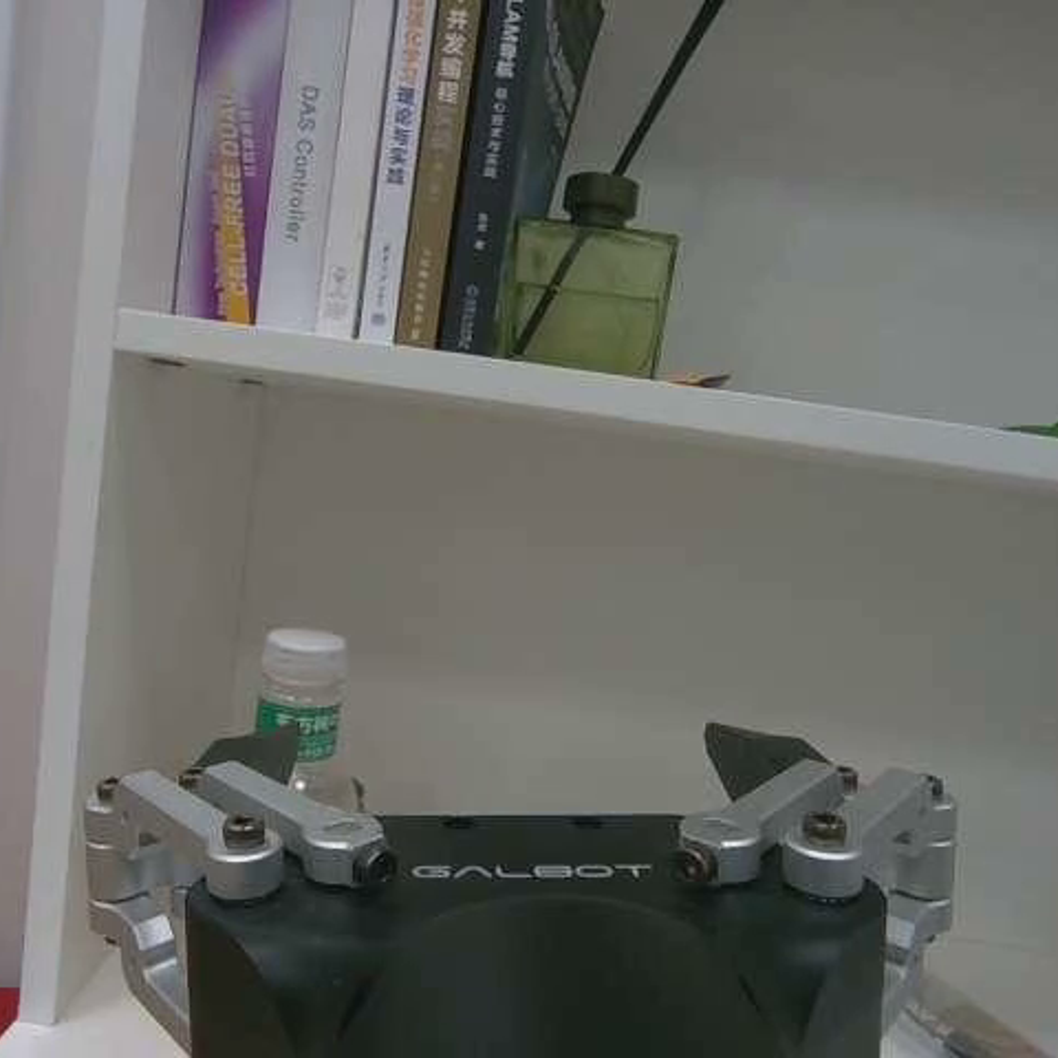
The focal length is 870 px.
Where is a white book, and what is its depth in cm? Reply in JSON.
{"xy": [311, 82], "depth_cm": 41.9}
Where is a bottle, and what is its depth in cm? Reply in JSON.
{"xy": [605, 314], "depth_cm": 47.7}
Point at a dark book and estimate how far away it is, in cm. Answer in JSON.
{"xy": [536, 49], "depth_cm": 41.4}
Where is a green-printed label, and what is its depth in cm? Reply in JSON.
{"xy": [316, 721], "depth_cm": 41.6}
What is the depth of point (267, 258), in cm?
43.0
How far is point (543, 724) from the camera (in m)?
0.633
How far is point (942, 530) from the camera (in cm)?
60.1
